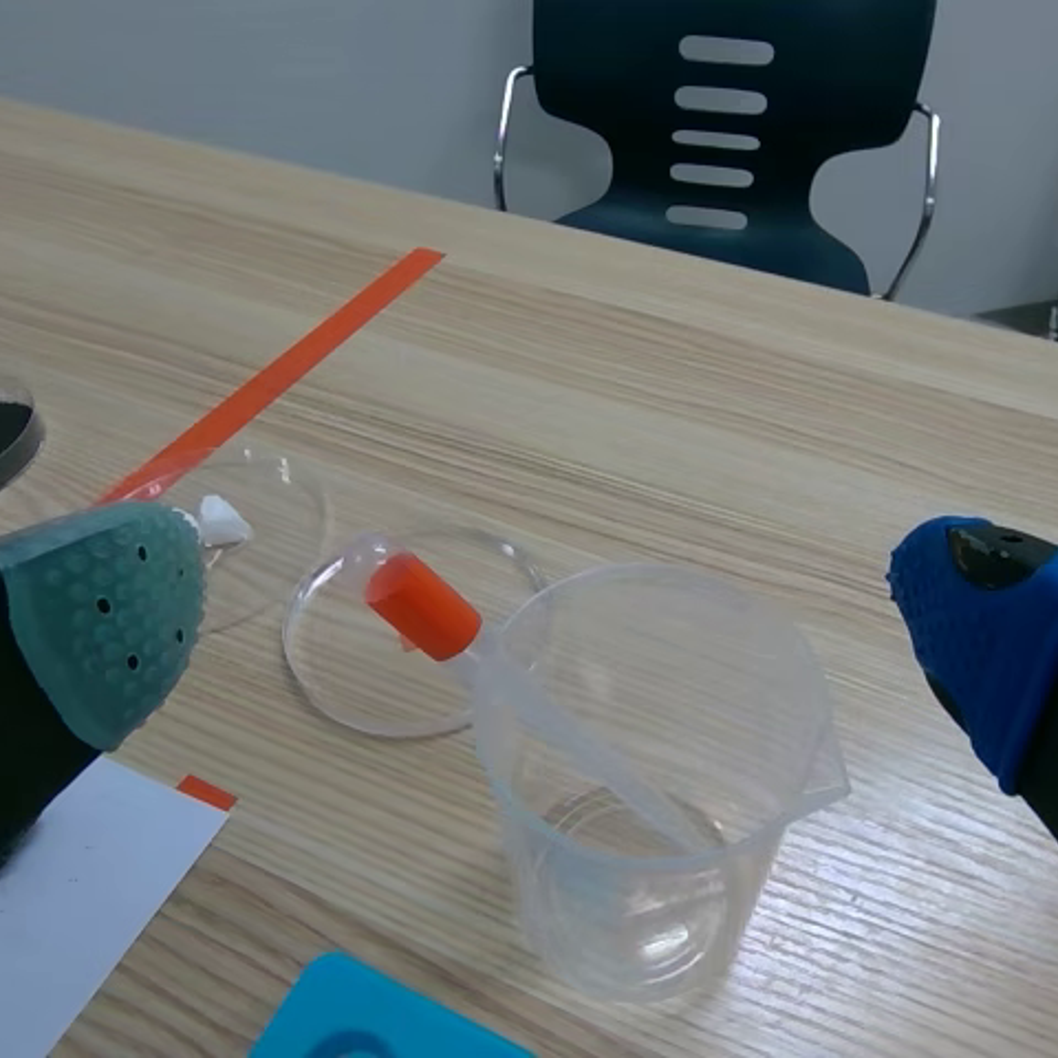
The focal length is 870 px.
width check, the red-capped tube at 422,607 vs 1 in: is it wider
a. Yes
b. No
b. No

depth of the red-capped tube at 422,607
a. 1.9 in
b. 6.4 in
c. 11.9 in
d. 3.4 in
b. 6.4 in

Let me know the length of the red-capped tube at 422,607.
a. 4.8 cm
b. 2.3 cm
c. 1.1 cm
b. 2.3 cm

